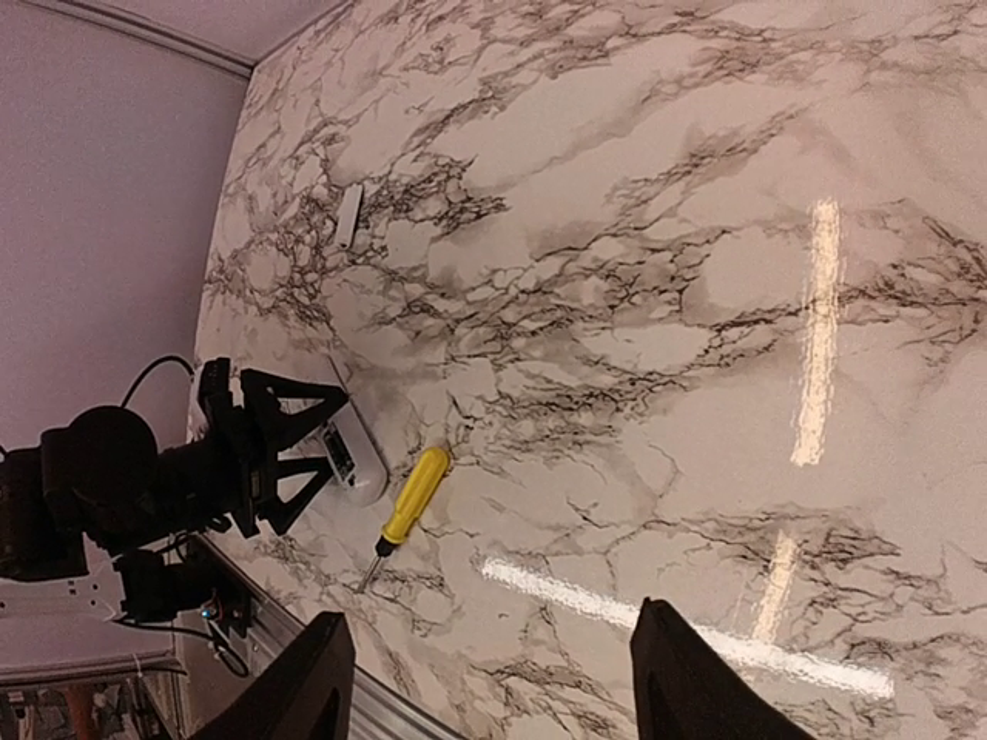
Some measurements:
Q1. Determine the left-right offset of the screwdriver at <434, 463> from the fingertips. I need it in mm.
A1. left by 33

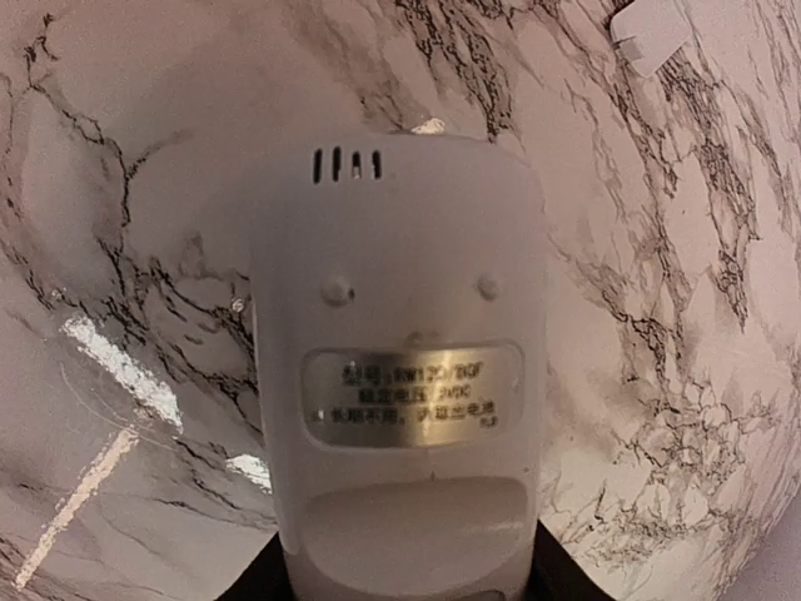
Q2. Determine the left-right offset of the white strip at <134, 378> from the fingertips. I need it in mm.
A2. left by 74

